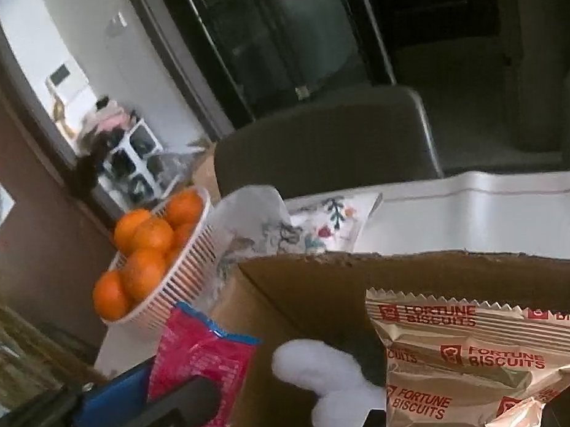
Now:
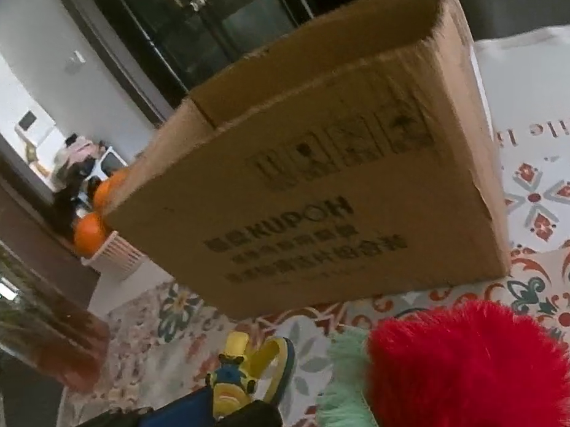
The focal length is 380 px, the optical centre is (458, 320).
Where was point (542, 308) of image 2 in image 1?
out of view
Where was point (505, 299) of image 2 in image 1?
out of view
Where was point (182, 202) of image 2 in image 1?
out of view
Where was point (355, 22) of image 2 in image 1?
[478, 278]
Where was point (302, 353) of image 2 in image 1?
out of view
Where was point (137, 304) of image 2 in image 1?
hidden
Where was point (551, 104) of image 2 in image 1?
out of view
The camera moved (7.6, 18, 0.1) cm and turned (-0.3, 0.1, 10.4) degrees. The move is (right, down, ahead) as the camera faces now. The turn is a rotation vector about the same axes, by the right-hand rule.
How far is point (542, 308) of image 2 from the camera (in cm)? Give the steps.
In image 1: out of view, so can't triangulate
Depth ≈ 21.5 cm
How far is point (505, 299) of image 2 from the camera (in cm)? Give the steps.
In image 1: out of view, so can't triangulate
Depth ≈ 22.3 cm
